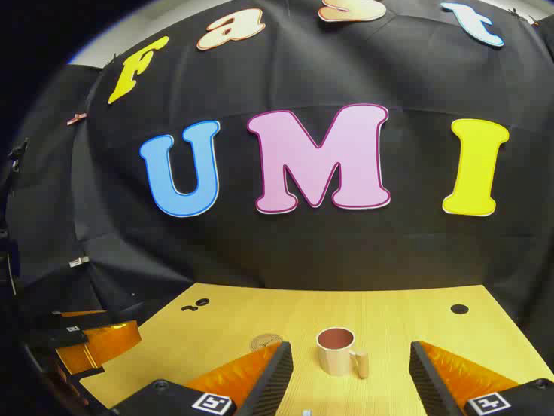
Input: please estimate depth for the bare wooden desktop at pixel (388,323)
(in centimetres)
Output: About 50 centimetres.
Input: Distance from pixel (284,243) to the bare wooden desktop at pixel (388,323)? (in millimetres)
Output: About 392 millimetres.
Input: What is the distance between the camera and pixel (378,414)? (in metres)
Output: About 0.23 metres.
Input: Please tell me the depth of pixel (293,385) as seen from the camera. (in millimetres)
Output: About 361 millimetres.
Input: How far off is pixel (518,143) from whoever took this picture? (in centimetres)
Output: About 39 centimetres.
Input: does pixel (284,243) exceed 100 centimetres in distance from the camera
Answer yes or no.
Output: No.
